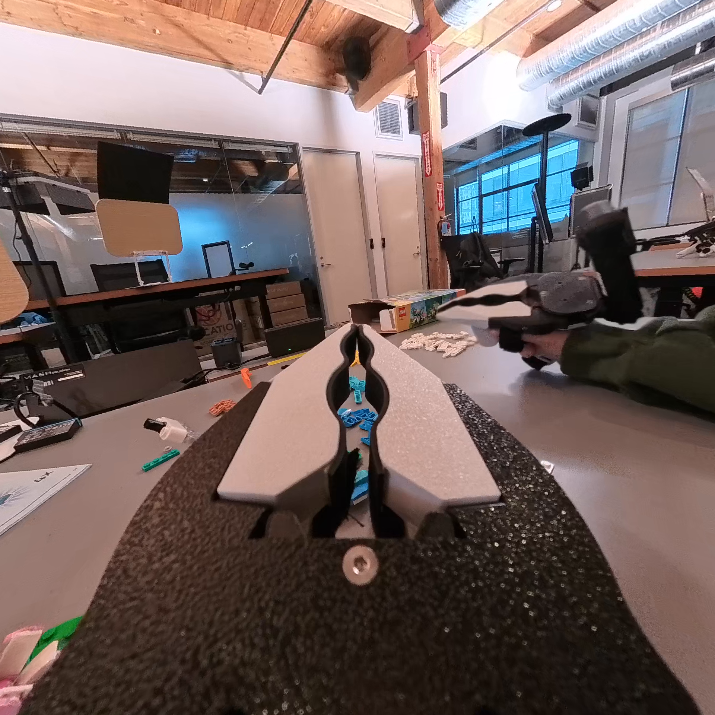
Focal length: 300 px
point <114, 391> z-depth: 2 ft
point <76, 85> depth value: 9 ft
point <324, 235> distance from lens: 14 ft
